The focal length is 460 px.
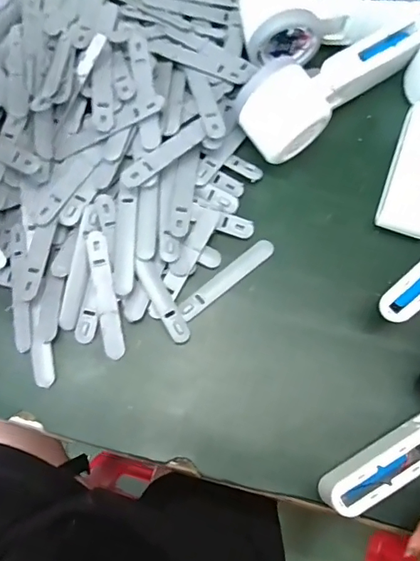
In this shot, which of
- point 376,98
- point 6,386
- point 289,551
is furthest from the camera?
point 289,551

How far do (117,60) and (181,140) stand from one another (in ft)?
0.29

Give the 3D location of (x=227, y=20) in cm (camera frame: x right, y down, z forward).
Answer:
(1.5, -22.4, 43.9)

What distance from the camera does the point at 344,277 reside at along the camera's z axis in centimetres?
37.7

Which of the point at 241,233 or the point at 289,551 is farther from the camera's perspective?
the point at 289,551

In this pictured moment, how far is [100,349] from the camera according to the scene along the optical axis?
1.126 ft

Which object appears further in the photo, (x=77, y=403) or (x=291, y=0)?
(x=291, y=0)

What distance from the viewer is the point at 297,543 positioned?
960 millimetres

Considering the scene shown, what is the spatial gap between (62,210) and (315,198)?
203 mm

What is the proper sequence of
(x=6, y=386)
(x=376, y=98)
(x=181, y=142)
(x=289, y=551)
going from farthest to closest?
1. (x=289, y=551)
2. (x=376, y=98)
3. (x=181, y=142)
4. (x=6, y=386)

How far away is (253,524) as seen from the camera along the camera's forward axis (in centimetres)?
45.5

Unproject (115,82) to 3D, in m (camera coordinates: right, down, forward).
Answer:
(-0.074, -0.152, 0.383)

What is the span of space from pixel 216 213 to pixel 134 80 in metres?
0.12

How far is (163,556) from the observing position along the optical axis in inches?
15.45

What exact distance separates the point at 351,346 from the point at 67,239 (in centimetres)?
23.3

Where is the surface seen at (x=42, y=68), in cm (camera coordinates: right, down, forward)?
(-13.2, -16.3, 38.5)

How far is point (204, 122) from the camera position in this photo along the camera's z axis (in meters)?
0.38

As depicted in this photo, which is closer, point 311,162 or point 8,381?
point 8,381

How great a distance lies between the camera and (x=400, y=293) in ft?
1.08

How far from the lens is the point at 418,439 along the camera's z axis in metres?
0.29

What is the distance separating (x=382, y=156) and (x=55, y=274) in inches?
11.35

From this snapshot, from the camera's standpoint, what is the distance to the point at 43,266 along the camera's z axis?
0.35 metres

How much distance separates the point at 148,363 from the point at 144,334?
0.02 meters
